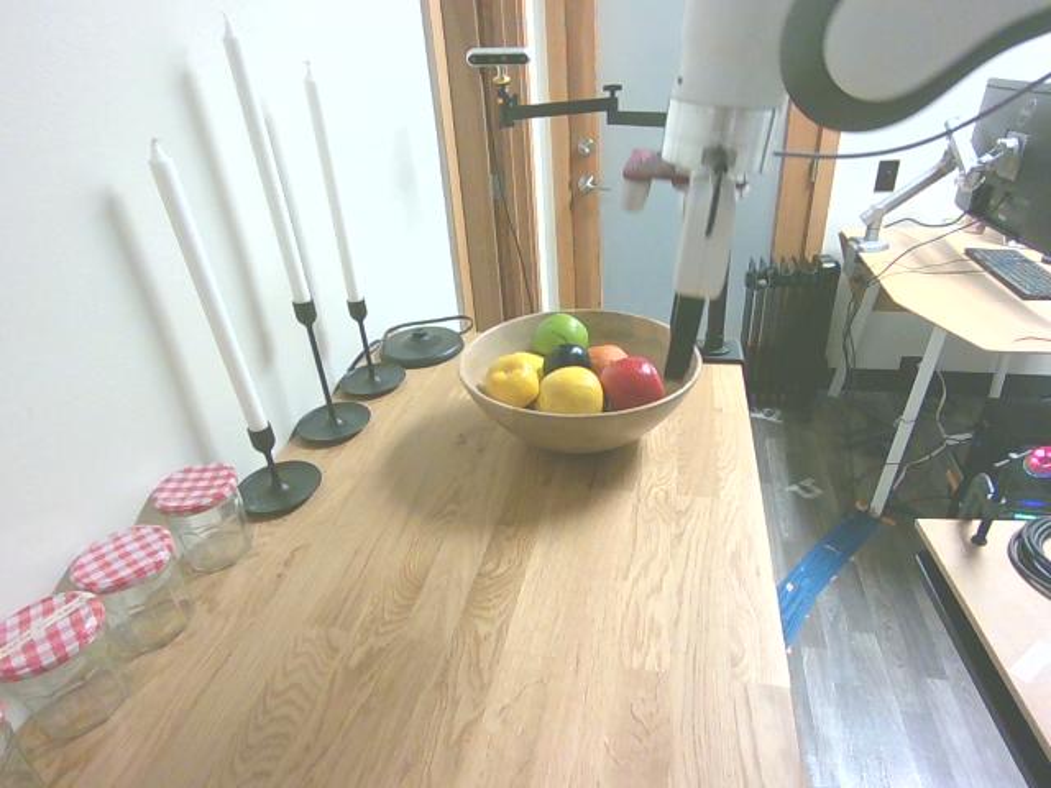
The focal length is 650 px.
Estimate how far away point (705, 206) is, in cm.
46.1
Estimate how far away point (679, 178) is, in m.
0.528
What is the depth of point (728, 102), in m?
0.484
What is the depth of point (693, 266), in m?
0.479
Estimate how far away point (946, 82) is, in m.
0.360
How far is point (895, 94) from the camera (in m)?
0.364
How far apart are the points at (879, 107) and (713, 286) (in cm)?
15.5
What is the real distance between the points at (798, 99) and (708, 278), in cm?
13.0
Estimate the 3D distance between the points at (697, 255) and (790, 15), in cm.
15.6
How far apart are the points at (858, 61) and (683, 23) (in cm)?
16.1
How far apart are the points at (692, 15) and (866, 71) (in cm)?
15.5
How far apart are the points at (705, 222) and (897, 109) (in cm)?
13.1
